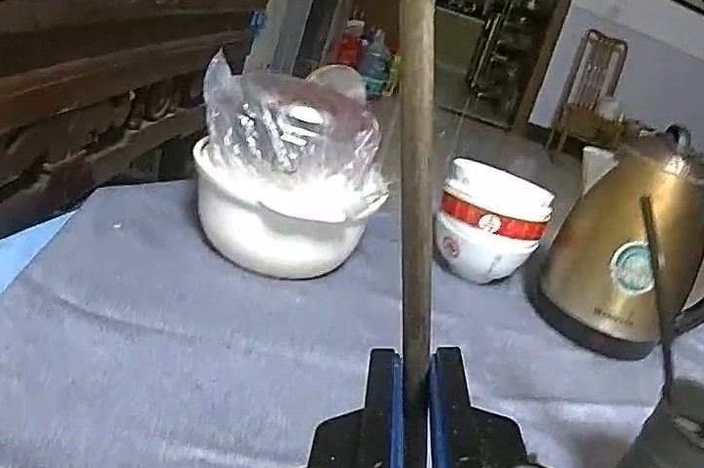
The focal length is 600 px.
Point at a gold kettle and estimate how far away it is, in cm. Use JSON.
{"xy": [593, 297], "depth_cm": 57.0}
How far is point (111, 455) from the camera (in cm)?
29.0
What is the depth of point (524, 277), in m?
0.696
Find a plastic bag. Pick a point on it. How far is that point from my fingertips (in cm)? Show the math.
Where the fingertips would meet: pixel (402, 367), depth ~ 13.1 cm
Plastic bag: pixel (299, 146), depth ~ 47.8 cm
Forward = object depth - fingertip depth = 47.8 - 13.1 = 34.7 cm
Right of the fingertips ~ -8.3 cm
Down from the fingertips ~ -8.6 cm
Distance = sqrt(forward**2 + right**2 + down**2) = sqrt(34.7**2 + (-8.3)**2 + (-8.6)**2) = 36.7 cm
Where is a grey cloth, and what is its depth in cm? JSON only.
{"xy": [141, 376], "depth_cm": 35.8}
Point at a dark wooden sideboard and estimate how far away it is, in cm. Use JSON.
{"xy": [38, 70], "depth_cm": 43.0}
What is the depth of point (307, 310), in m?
0.499
